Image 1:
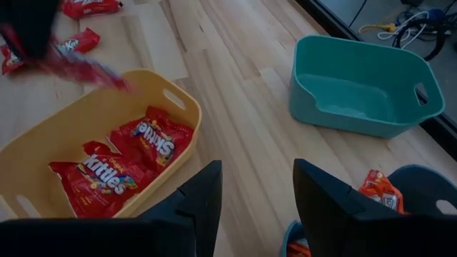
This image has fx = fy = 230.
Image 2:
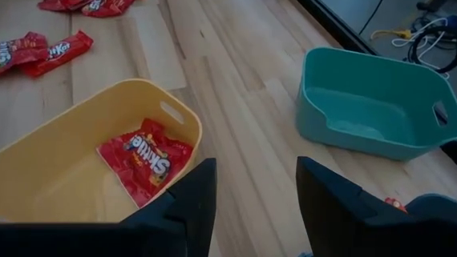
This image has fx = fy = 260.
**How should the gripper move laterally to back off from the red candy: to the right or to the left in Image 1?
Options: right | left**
right

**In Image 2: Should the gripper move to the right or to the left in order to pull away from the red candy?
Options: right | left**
right

